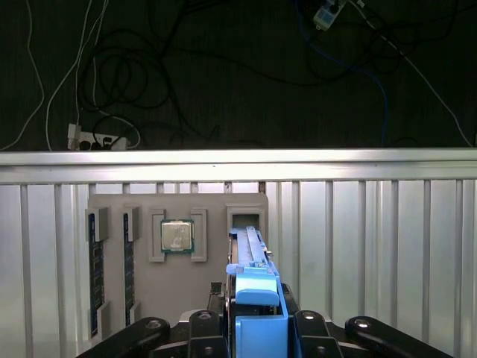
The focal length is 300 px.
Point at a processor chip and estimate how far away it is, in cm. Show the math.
Position in the image: (177, 234)
Edges: (177, 220), (177, 251)
Size in the image = 251 - 220 = 31 px
Real size ≈ 3.5 cm
Distance from the camera = focal length · real size / size in the image = 300 · 3.5 / 31 = 33.9 cm
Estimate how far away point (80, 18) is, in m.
1.166
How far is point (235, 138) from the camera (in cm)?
118.1
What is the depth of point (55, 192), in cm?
34.4
